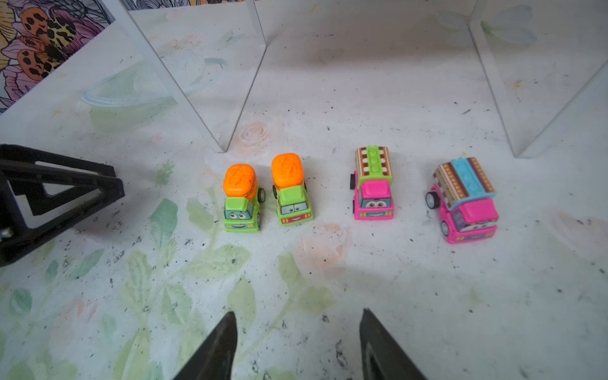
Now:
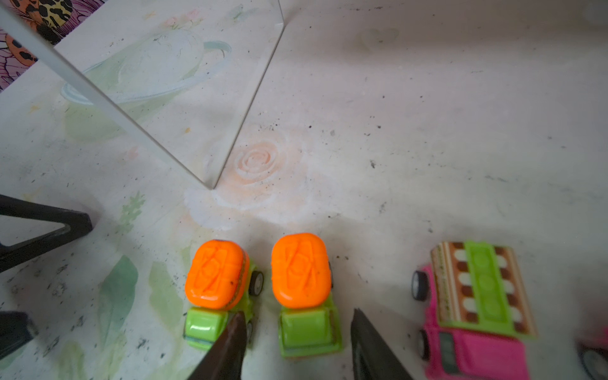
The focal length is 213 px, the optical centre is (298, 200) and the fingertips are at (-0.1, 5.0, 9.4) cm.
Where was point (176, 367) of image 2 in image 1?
[214, 248]
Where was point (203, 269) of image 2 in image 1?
[233, 176]
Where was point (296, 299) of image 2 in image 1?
[286, 180]
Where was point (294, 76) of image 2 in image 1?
[276, 80]
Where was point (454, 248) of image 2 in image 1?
[361, 150]
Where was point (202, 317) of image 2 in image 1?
[233, 200]
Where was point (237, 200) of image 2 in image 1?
[243, 156]
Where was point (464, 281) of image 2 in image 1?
[365, 161]
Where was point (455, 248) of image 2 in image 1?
[362, 150]
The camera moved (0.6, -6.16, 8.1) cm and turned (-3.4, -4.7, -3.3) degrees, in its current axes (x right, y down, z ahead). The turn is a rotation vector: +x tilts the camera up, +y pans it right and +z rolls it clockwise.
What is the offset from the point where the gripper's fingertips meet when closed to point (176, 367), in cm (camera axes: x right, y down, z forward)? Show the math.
Match in image 1: (214, 248)
Lens distortion: small
With the camera's turn undone = (214, 248) rotated by (3.4, 4.7, 3.3) degrees = (232, 230)
Disparity in y = 230 - 367 = -137 px
Pixels from centre = 230 - 200 = 30 px
Depth = (focal length · move down - pixels from centre · move ahead) / disparity = (213 · (-6.16) - 30 · 8.1) / (-137) = (-1312.08 - 243) / (-137) = -1555.08 / (-137) = 11.4 cm
Right of the camera ≈ -6.6 cm
Down from the camera ≈ 8.4 cm
From the fingertips = (right, down, depth) - fingertips = (-6.6, 8.4, 11.4) - (-0.1, 5.0, 9.4) = (-6.5, 3.4, 2.0) cm
Between the fingers? no
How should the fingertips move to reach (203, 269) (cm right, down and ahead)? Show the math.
Match in image 1: (233, 176)
Lens distortion: small
With the camera's turn undone = (233, 176) rotated by (3.4, 4.7, 3.3) degrees = (253, 161)
Disparity in y = 161 - 269 = -108 px
Pixels from centre = 161 - 200 = -39 px
Depth = (focal length · move down - pixels from centre · move ahead) / disparity = (213 · (-6.16) - (-39) · 8.1) / (-108) = (-1312.08 - (-315.9)) / (-108) = -996.18 / (-108) = 9.2 cm
Right of the camera ≈ -4.1 cm
Down from the camera ≈ 2.8 cm
From the fingertips = (right, down, depth) - fingertips = (-4.1, 2.8, 9.2) - (-0.1, 5.0, 9.4) = (-4.0, -2.2, -0.2) cm
Between the fingers? no
